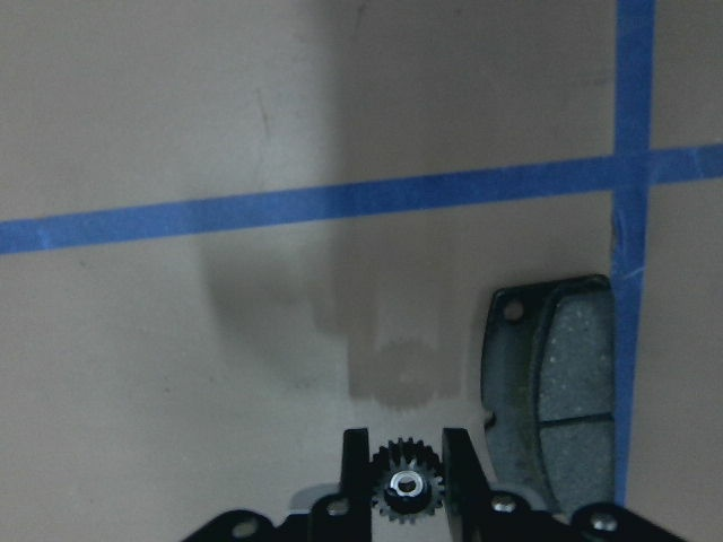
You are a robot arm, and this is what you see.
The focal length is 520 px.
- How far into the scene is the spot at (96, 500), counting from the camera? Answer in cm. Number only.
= 18.7
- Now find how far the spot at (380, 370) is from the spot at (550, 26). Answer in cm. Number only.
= 11.1
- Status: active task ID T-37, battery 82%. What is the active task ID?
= The active task ID is T-37.
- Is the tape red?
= No, the tape is blue.
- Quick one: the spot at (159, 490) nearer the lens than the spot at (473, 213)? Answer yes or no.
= no
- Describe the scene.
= A black gripper holds a small dark toothed gear above a pale, scuffed surface. Two strips of blue tape cross on the surface, and a dark curved part with a grey two-section pad lies beside the upright strip. The gripper casts a soft shadow.
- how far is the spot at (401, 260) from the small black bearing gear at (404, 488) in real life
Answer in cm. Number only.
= 6.6
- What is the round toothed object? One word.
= Gear
